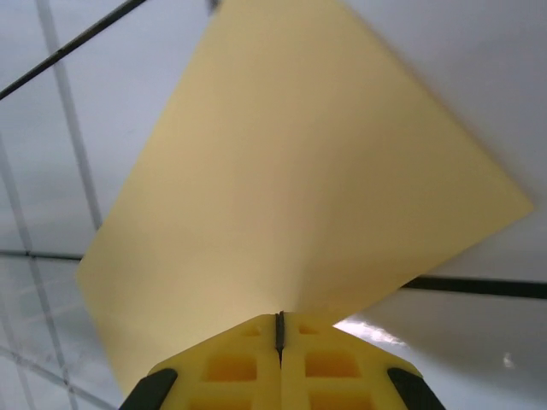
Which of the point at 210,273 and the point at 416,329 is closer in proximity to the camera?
the point at 416,329

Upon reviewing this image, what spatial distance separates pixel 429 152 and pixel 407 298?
3.8 centimetres

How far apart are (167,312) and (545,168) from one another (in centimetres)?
14.4

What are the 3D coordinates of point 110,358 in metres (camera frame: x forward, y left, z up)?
(0.195, 0.095, -0.087)

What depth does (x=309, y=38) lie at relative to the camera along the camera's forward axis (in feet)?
0.286

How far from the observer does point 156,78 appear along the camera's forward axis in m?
0.121

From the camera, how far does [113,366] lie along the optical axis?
195 mm

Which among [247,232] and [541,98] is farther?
[247,232]

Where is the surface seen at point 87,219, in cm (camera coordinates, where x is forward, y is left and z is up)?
(17.2, 9.5, -0.5)

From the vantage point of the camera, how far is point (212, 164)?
0.116 metres

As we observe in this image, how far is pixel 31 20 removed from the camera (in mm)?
159

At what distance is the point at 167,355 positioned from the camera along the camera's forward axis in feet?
0.525

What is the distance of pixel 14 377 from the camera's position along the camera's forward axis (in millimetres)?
319

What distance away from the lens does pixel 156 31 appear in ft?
0.380

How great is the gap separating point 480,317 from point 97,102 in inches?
6.26

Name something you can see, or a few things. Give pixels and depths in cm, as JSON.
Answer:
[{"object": "paper", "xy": [281, 171], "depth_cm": 10.1}]

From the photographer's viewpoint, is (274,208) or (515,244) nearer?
(515,244)

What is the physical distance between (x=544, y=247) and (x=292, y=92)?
6.9cm
